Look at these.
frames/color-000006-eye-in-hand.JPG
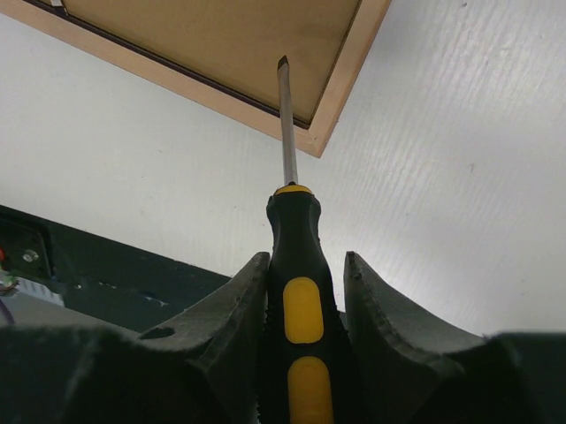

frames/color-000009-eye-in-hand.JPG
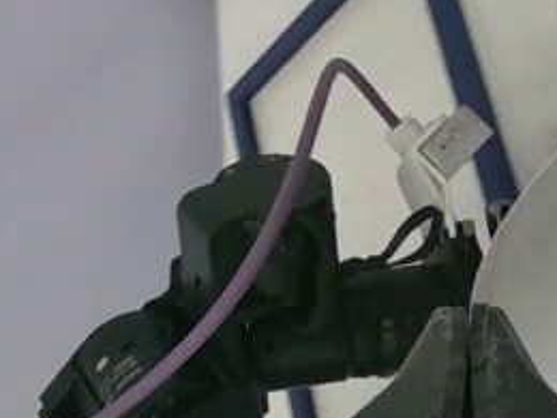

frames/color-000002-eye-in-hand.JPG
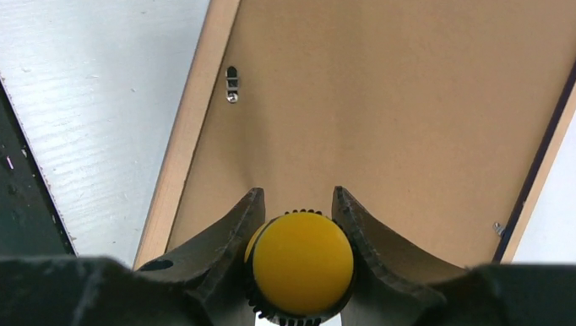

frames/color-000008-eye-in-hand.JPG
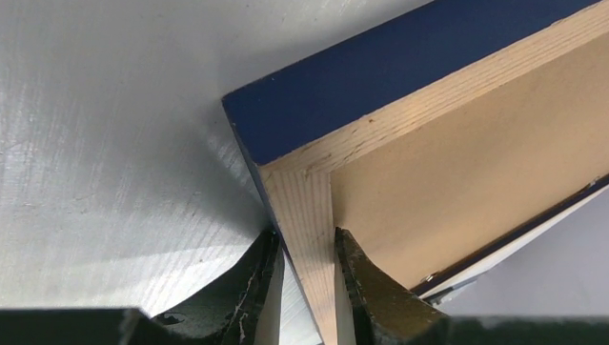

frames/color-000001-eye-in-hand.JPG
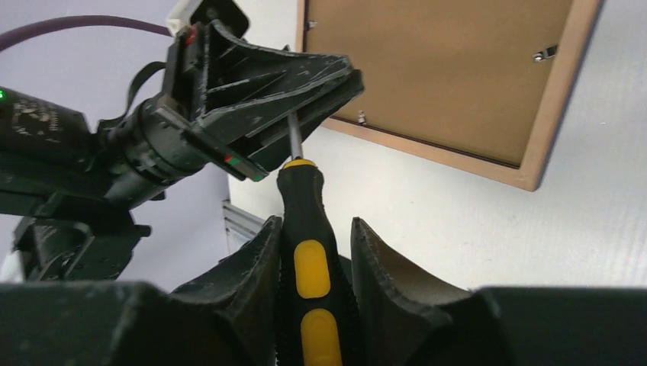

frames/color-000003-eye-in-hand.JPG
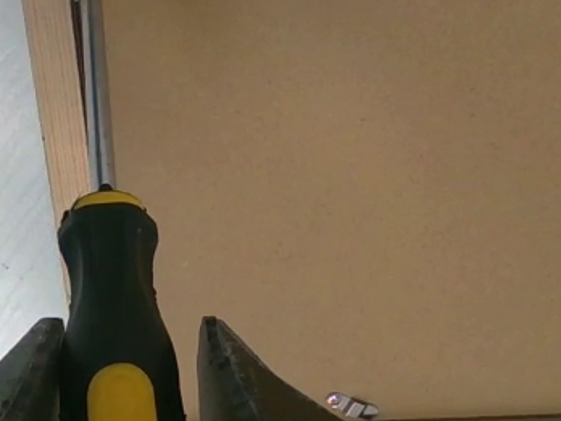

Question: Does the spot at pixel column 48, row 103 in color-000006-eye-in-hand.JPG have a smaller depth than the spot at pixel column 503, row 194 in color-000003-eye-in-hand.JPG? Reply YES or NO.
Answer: NO

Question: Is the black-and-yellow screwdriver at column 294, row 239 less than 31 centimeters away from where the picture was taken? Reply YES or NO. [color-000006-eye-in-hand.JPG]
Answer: YES

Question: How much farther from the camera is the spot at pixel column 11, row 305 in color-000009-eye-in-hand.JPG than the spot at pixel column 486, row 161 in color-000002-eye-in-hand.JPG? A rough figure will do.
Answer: 61 centimeters

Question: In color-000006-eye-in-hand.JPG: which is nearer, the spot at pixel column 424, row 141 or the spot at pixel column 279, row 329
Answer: the spot at pixel column 279, row 329

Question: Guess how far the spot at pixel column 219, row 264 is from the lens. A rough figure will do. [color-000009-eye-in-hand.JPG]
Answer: about 42 centimeters

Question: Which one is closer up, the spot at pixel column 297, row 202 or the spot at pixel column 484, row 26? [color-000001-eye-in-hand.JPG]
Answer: the spot at pixel column 297, row 202

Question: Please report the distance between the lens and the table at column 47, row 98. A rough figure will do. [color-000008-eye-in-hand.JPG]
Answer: about 7 centimeters

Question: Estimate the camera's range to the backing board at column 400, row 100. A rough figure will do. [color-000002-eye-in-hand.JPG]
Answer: about 28 centimeters

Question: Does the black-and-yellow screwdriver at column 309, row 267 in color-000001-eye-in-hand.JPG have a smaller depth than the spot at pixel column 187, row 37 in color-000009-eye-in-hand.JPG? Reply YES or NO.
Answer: YES

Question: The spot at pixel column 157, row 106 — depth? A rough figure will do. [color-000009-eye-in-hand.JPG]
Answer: about 103 centimeters

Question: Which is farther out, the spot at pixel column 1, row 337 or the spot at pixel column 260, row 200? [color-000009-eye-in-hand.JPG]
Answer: the spot at pixel column 1, row 337

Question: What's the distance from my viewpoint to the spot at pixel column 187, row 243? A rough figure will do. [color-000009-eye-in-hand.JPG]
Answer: about 44 centimeters

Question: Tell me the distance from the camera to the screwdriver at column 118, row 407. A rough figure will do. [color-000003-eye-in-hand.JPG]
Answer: about 11 centimeters

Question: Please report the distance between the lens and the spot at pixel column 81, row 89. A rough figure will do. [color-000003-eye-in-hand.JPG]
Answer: about 23 centimeters

